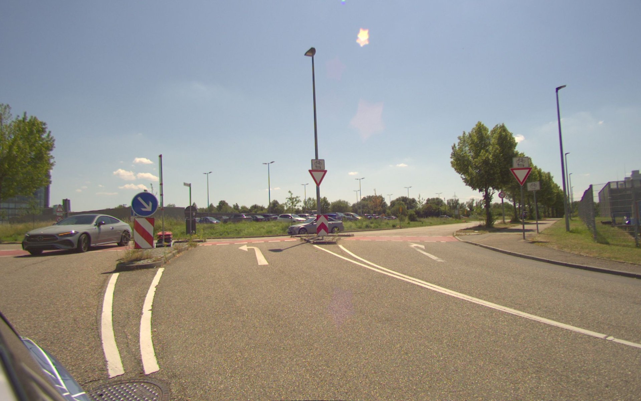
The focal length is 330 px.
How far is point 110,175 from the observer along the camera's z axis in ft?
26.3

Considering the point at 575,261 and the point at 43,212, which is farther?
the point at 43,212

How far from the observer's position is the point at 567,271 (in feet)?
27.9

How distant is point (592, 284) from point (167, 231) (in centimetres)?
3249

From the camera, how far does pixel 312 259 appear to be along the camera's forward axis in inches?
415

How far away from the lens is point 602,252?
11.6 meters

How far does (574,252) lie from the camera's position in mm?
11973

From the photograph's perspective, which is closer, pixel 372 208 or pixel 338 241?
pixel 338 241

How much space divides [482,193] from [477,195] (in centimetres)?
33

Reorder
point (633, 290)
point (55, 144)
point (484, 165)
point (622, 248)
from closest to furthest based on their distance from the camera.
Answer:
point (633, 290) → point (622, 248) → point (484, 165) → point (55, 144)

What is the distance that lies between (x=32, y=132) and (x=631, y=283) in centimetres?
3575

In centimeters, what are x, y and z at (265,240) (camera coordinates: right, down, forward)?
(-477, 375, 3167)

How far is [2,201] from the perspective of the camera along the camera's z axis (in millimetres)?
24684

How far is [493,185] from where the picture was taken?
21.9 meters

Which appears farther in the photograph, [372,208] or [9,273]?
[372,208]

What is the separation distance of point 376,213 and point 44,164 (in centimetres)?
3437

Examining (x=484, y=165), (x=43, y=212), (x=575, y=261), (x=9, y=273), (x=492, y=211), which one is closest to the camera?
(x=9, y=273)

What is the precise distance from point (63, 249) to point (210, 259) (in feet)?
17.6

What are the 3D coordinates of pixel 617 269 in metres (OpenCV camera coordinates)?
(7.65, 1.72, 8.44)

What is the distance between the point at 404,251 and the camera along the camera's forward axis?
46.6ft

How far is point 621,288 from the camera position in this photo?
22.6 ft

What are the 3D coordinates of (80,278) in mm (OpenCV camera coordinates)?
(-5499, 1798, 7807)

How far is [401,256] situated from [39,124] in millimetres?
28382
